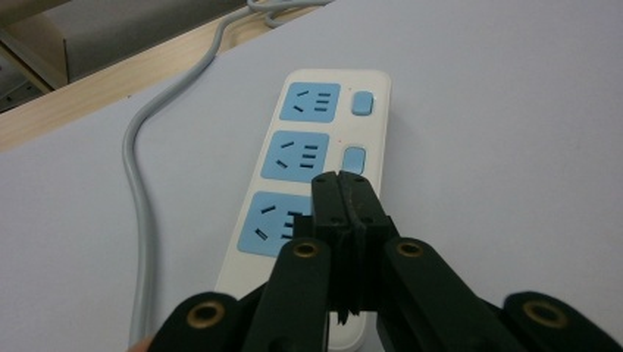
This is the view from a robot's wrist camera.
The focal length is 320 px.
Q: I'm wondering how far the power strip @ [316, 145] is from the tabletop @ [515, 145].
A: It comes to 12.5 centimetres.
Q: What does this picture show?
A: A black gripper reaches over a white power strip with light blue sockets and switches, which lies on a pale surface beside a grey cable.
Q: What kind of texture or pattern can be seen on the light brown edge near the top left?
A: Wood grain
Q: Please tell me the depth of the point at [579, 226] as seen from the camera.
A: Its depth is about 16.7 centimetres.
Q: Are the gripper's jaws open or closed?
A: Closed or nearly closed
